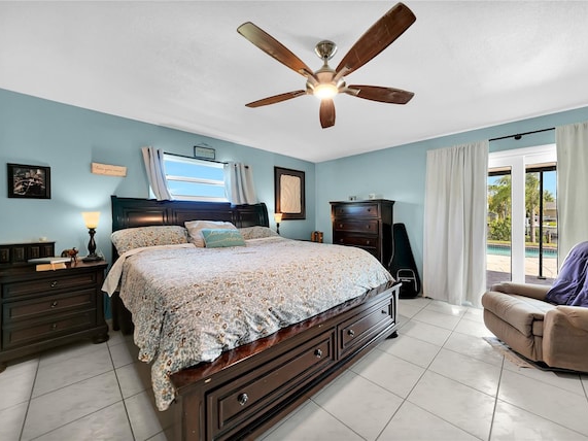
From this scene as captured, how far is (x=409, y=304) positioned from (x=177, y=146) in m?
4.06

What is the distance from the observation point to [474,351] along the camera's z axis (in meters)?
2.25

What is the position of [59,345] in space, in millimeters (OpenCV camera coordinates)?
(-2128, 1140, 2317)

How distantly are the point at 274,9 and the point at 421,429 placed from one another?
2.68 m

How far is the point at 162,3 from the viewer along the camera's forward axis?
4.84 feet

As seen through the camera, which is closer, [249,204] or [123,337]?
[123,337]

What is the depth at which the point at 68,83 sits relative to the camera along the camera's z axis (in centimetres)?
236

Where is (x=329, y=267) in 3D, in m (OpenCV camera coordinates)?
(0.30, 0.39, 2.05)

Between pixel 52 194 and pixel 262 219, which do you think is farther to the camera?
pixel 262 219

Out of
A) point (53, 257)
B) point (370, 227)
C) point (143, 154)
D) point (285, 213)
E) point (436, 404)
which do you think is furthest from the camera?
point (285, 213)

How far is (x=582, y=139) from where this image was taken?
2575 mm

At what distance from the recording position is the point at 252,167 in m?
4.38

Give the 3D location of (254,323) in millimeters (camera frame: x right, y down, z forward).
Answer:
(-224, 602, 1449)

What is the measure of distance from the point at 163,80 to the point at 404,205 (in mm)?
3747

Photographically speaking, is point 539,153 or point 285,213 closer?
point 539,153

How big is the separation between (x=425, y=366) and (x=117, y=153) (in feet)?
13.1

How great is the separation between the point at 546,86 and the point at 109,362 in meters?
4.72

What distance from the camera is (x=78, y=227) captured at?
2.83m

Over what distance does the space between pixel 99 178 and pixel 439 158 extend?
4557 millimetres

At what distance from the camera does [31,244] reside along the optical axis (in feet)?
8.34

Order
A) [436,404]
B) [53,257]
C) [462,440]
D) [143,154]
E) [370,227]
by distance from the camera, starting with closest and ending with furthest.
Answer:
[462,440], [436,404], [53,257], [143,154], [370,227]

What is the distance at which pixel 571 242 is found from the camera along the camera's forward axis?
2.63 meters

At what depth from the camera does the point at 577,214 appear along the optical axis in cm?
261
